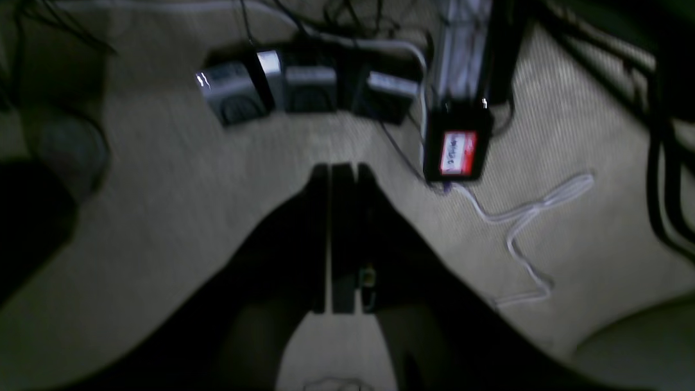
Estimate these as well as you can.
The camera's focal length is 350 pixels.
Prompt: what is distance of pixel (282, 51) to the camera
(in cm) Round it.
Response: 57 cm.

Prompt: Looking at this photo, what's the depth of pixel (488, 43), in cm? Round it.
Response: Depth: 51 cm.

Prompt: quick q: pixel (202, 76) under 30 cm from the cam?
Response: no

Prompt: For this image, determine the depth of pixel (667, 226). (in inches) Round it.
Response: I'd say 31 in.

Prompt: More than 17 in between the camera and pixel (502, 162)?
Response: yes

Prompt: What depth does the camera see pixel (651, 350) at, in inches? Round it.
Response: 37 in or so.

